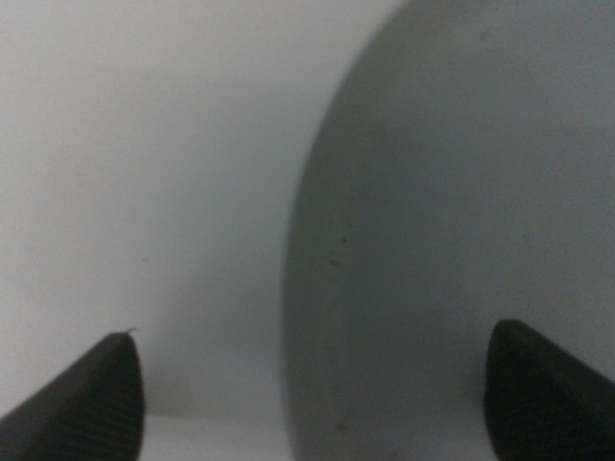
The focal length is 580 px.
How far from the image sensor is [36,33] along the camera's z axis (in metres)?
0.148

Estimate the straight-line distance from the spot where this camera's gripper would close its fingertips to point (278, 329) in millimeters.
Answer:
17

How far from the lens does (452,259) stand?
0.136m

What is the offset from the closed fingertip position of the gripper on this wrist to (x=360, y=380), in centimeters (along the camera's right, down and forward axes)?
(1.0, 0.4, 1.1)

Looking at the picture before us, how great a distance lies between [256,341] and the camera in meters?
0.131

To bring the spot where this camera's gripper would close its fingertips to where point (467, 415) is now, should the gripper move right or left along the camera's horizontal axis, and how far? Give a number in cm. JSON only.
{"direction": "right", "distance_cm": 3.3}

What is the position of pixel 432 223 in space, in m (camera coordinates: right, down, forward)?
(0.030, -0.002, 0.137)

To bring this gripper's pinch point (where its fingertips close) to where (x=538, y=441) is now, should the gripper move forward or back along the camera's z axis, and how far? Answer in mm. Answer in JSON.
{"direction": "back", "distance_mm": 22}

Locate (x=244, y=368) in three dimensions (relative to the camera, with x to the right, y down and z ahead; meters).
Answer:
(-0.014, 0.031, 0.130)

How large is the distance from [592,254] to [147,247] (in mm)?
104

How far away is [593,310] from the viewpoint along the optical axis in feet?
0.438

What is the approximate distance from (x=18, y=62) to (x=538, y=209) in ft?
0.436

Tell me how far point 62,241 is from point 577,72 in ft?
0.432

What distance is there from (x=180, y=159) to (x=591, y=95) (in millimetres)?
102

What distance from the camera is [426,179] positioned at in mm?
140

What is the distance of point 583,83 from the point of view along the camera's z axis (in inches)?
5.71

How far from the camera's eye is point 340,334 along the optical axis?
0.132 meters

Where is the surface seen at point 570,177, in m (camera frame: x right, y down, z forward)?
(0.063, -0.013, 0.140)

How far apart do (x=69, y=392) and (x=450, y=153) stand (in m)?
0.098

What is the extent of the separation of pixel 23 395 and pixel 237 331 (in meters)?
0.049

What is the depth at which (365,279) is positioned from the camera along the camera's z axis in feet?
0.438

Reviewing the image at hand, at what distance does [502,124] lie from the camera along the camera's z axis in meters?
0.143
